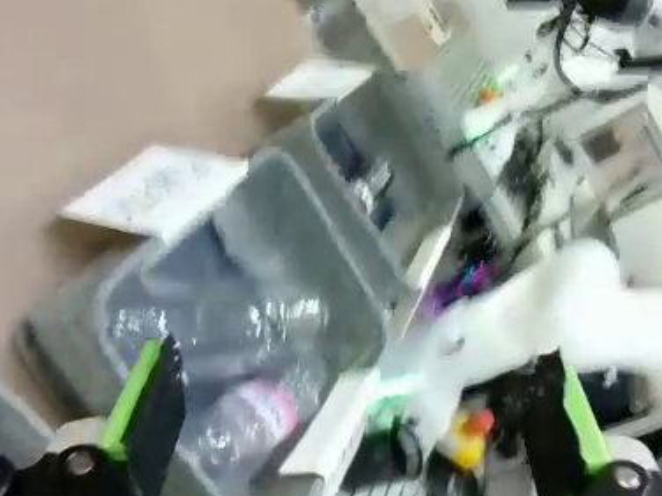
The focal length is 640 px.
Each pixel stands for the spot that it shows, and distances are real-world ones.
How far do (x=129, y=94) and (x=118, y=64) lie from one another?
3.5 cm

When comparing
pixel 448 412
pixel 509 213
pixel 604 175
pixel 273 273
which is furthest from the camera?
pixel 604 175

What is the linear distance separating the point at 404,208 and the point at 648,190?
2.000 metres

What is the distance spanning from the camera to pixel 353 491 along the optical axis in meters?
0.835

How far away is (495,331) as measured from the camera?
861 mm

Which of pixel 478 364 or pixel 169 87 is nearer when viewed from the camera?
pixel 169 87

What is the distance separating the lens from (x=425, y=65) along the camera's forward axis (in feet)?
5.820

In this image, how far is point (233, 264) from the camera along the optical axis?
0.614 m

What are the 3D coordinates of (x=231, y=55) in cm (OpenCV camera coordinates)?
(-12.2, -23.6, 75.2)

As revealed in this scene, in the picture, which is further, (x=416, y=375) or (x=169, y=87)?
(x=416, y=375)

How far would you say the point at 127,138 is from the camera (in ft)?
1.850

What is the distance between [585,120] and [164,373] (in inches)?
106.22

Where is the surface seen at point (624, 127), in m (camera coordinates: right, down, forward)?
(1.221, -0.484, 2.431)

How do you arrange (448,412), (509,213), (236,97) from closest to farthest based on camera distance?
(236,97), (448,412), (509,213)

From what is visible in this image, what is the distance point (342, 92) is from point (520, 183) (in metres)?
1.520

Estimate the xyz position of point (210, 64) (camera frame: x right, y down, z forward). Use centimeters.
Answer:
(-14.0, -21.3, 71.1)

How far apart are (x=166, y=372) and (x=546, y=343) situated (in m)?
0.772

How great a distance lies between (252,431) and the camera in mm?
527

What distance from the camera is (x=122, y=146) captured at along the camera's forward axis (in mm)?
555

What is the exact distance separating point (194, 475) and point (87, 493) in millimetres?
307

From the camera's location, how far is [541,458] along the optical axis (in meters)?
0.124

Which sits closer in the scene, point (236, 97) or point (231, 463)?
point (231, 463)

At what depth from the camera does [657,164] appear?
242.0cm
